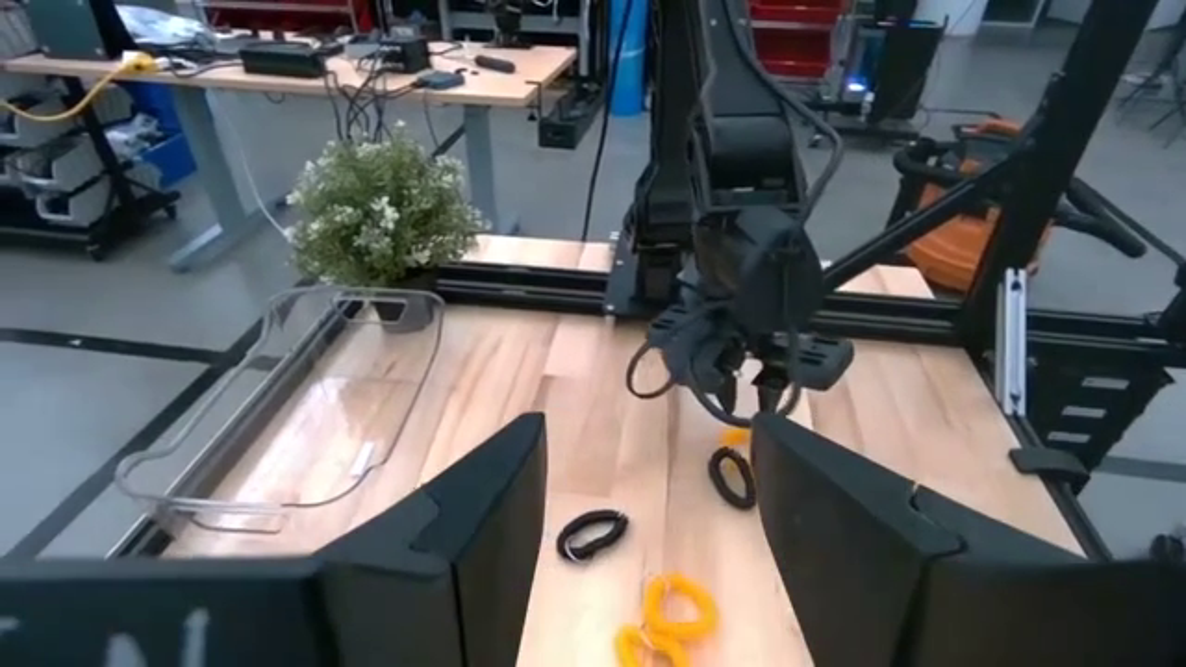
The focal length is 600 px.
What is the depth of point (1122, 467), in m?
1.62
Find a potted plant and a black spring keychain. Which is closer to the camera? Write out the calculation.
Potted plant: pixel (390, 223), depth ≈ 57.1 cm
Black spring keychain: pixel (738, 501), depth ≈ 50.7 cm
Depths: 50.7 < 57.1
Closer to the camera: black spring keychain
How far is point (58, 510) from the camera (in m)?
1.49
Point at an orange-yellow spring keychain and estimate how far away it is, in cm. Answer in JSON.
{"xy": [660, 636], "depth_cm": 41.2}
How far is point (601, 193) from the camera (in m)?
3.04
